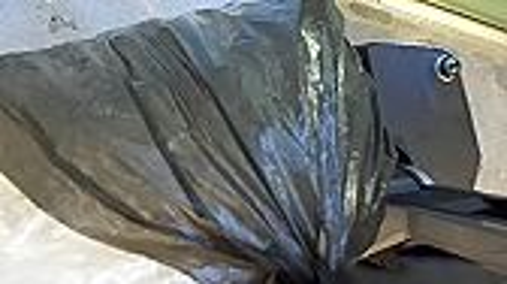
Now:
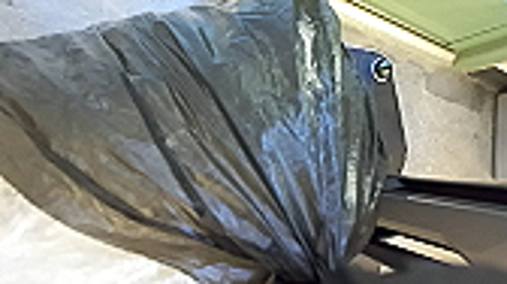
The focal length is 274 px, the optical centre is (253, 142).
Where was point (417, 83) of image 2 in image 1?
[487, 78]
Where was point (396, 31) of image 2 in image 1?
[460, 22]
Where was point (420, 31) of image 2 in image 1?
[486, 19]
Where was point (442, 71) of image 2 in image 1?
out of view
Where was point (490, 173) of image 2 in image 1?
out of view
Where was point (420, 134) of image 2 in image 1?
[491, 136]
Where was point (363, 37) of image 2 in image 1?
[419, 32]
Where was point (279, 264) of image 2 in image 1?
moved
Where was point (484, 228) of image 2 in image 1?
out of view
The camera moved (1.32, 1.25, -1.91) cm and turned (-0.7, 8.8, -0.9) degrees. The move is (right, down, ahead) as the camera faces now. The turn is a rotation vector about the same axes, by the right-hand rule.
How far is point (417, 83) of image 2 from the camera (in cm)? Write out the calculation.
Match in image 1: (487, 78)
Lens distortion: small
Without the rotation = (487, 78) rotated by (0.7, -8.8, 0.9) degrees = (424, 84)
Shift in x = 424 - 417 = 7 px, too small to triangulate
Depth ≈ 119.0 cm
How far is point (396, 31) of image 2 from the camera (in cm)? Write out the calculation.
Match in image 1: (460, 22)
Lens distortion: small
Without the rotation = (460, 22) rotated by (0.7, -8.8, 0.9) degrees = (403, 32)
Shift in x = 403 - 396 = 7 px, too small to triangulate
Depth ≈ 110.1 cm
